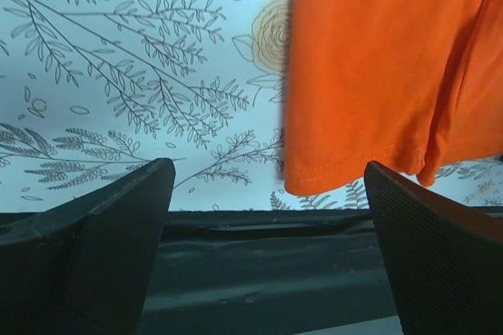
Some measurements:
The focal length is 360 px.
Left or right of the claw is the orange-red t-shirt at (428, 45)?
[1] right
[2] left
[1] right
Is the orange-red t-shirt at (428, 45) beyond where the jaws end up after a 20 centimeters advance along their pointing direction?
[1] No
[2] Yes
[1] No
